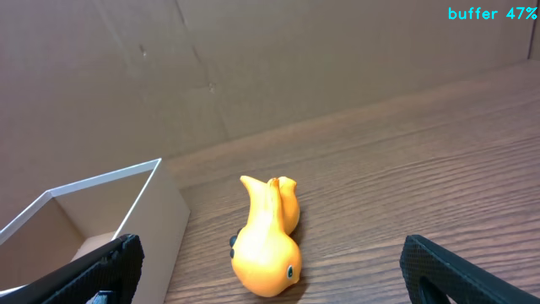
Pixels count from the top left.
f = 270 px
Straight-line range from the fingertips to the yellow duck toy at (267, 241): 17.0 centimeters.
